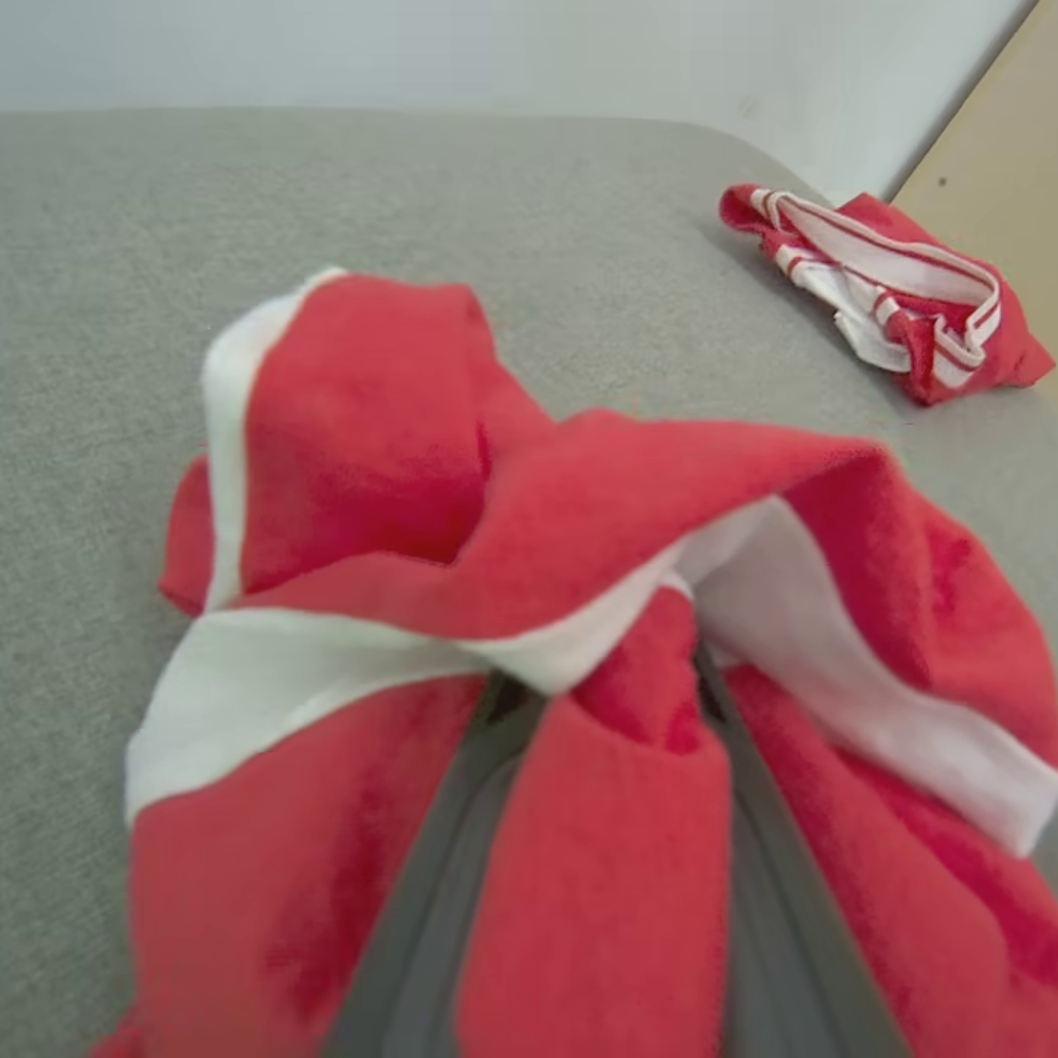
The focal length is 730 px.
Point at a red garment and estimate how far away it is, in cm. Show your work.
Location: (929, 313)
Opposite edges: (845, 335), (925, 233)
Apparent span = sqrt((925 - 845)^2 + (335 - 233)^2) = 130 px
Physical span ≈ 5.9 cm
Distance = focal length * physical span / apparent span = 730 * 5.9 / 130 = 33.1 cm
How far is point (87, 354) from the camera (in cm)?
18.1
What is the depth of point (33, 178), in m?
0.22
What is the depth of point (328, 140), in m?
0.31
